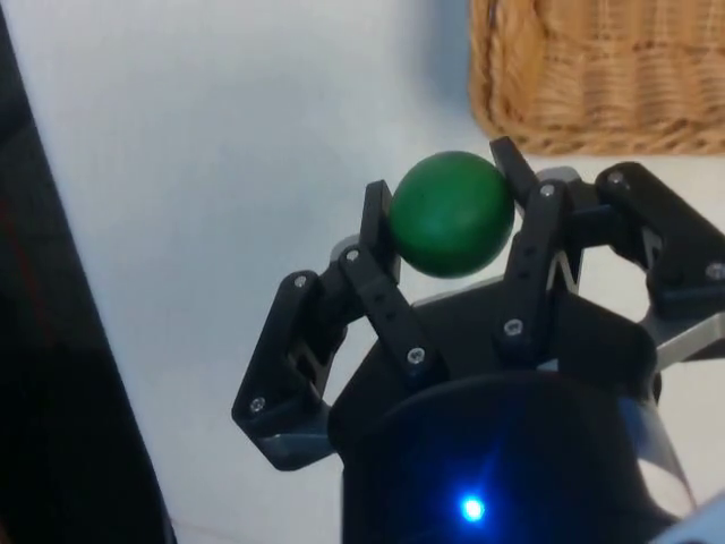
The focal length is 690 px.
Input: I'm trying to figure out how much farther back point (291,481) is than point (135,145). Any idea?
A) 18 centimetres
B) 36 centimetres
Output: A)
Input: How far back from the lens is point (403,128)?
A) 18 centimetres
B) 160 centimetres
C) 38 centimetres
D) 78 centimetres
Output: C)
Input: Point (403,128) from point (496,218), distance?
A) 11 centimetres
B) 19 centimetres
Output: B)
